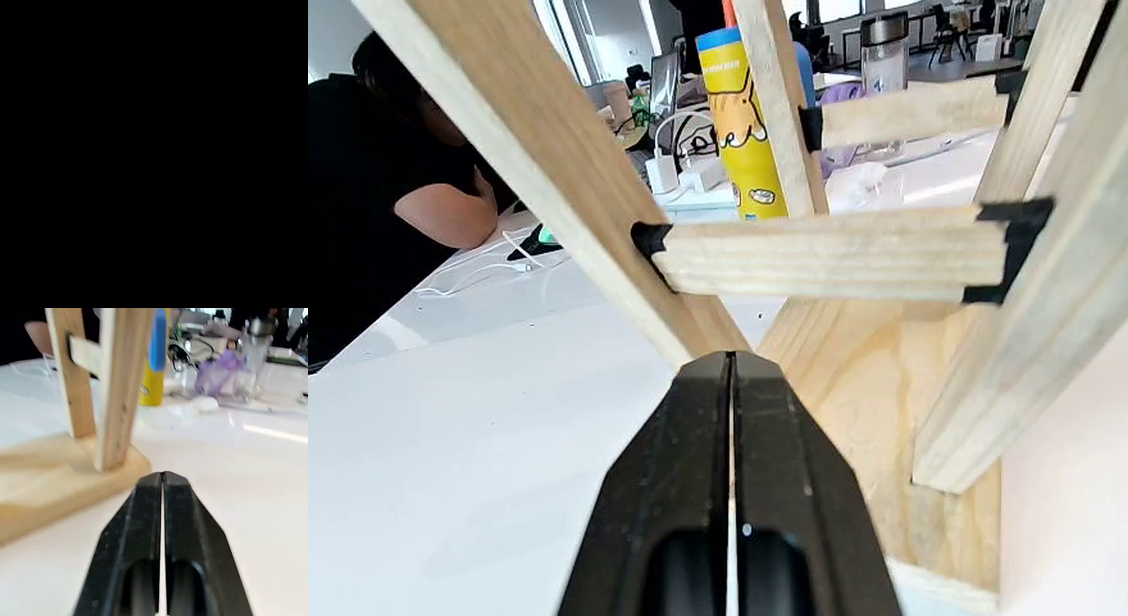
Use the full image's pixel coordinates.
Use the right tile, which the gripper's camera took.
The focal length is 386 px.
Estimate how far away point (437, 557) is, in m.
0.21
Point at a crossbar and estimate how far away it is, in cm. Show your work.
Location: (833, 253)
Endpoints: (659, 274), (1031, 249)
Apparent size = sqrt((1031 - 659)**2 + (274 - 249)**2) = 373 px
Physical size ~ 9.6 cm
Depth = focal length * physical size / apparent size = 386 * 9.6 / 373 = 9.9 cm
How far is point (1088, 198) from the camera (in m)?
0.06
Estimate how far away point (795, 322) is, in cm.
27.0
